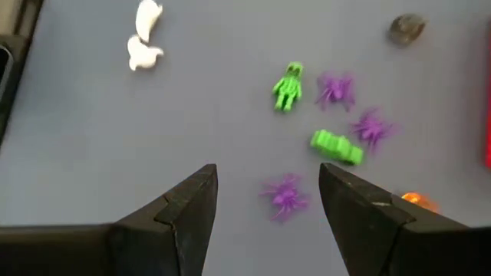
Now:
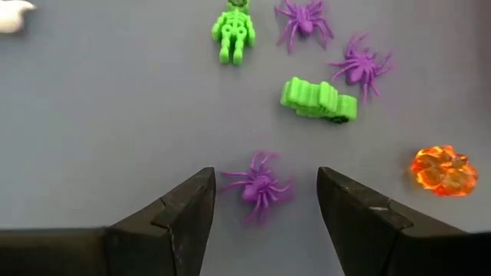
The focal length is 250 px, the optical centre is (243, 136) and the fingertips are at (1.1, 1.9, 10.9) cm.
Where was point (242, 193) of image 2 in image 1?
[273, 199]
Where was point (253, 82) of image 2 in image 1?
[294, 126]
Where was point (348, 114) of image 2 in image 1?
[355, 160]
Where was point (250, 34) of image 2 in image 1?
[298, 94]
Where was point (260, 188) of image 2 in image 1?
[286, 198]
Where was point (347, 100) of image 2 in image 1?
[355, 150]
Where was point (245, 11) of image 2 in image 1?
[298, 78]
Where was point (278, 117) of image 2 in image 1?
[307, 153]
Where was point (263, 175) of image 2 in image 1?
[290, 190]
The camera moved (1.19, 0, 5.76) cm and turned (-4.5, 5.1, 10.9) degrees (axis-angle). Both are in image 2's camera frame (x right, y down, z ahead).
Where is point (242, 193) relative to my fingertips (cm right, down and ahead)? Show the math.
Same point in image 1: (273, 199)
Lens distortion: small
Without the rotation = (273, 199) rotated by (4.5, -5.1, -10.9) degrees = (260, 174)
Parallax in y = 174 − 193 = -19 px
Pixels from centre = 174 − 136 = 38 px
Depth = (focal length × move down − pixels from centre × move ahead) / parallax = (250 × 0 − 38 × 5.76) / (-19) = (0 − 218.88) / (-19) = -218.88 / (-19) = 11.5 cm
Right of the camera = (x − centre x) × depth / focal length = (242 − 243) × 11.5 / 250 = 0.0 cm
Down from the camera = (y − centre y) × depth / focal length = (193 − 136) × 11.5 / 250 = 2.6 cm
From the fingertips = (right, down, depth) − fingertips = (0.0, 2.6, 11.5) − (1.1, 1.9, 10.9) = (-1.1, 0.7, 0.6) cm
Would the fingertips close on that exact spot? yes
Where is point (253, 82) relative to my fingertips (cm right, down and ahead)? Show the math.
Same point in image 1: (294, 126)
Lens distortion: small
Without the rotation = (294, 126) rotated by (4.5, -5.1, -10.9) degrees = (267, 99)
Parallax in y = 99 − 82 = 17 px
Pixels from centre = 99 − 136 = -37 px
Depth = (focal length × move down − pixels from centre × move ahead) / parallax = (250 × 0 − (-37) × 5.76) / 17 = (0 − (-213.12)) / 17 = 213.12 / 17 = 12.5 cm
Right of the camera = (x − centre x) × depth / focal length = (253 − 243) × 12.5 / 250 = 0.5 cm
Down from the camera = (y − centre y) × depth / focal length = (82 − 136) × 12.5 / 250 = -2.7 cm
From the fingertips = (right, down, depth) − fingertips = (0.5, -2.7, 12.5) − (1.1, 1.9, 10.9) = (-0.6, -4.6, 1.6) cm
Would the fingertips close on that exact spot? no
